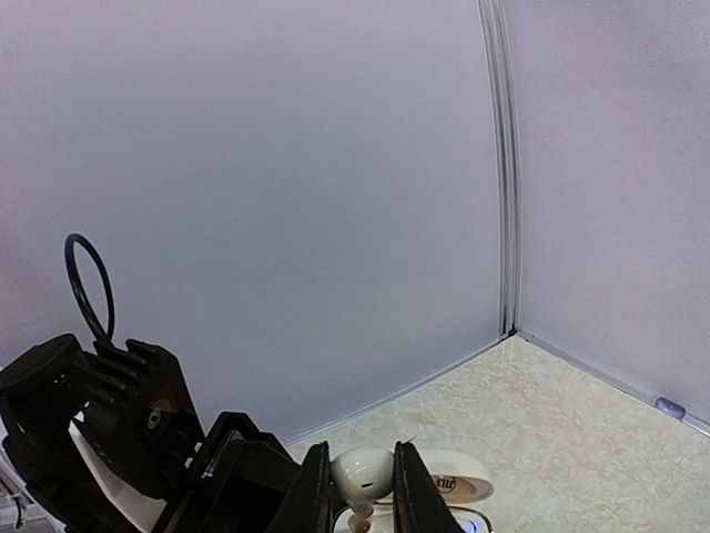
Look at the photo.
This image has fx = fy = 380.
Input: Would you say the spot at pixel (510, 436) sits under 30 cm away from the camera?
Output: no
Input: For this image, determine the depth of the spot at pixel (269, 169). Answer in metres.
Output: Looking through the camera, the spot at pixel (269, 169) is about 0.478 m away.
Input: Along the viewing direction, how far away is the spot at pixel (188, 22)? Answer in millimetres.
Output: The spot at pixel (188, 22) is at a depth of 374 mm.
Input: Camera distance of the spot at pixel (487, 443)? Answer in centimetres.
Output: The camera is separated from the spot at pixel (487, 443) by 48.7 cm.
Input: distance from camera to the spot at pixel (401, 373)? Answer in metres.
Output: Along the camera's viewing axis, the spot at pixel (401, 373) is 0.679 m out.
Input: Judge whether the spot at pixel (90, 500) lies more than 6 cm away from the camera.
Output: yes
